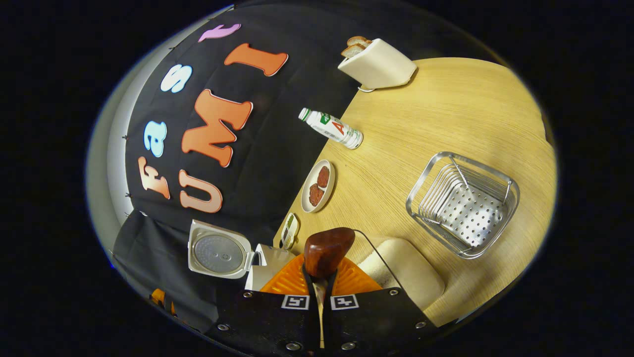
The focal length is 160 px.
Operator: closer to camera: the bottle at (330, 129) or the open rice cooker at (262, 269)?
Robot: the open rice cooker
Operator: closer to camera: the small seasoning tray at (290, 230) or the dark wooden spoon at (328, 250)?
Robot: the dark wooden spoon
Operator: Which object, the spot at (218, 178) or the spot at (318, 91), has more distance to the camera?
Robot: the spot at (218, 178)
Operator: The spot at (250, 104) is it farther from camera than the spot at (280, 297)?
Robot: yes
